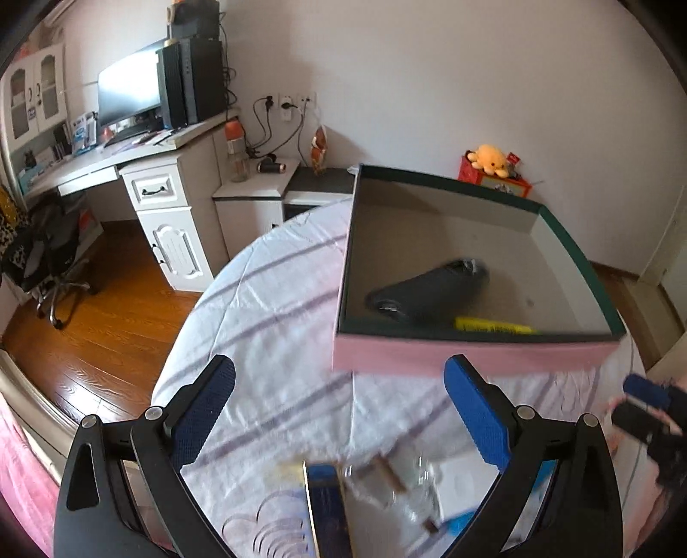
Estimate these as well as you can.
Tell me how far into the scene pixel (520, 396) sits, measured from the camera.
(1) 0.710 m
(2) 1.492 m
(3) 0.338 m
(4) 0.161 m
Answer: 4
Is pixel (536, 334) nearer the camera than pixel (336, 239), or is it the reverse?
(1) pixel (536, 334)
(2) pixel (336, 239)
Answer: 1
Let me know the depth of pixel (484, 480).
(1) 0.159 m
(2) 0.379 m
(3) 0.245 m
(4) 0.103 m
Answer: 4
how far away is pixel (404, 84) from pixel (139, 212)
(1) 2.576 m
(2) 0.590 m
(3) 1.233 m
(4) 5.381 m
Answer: 3
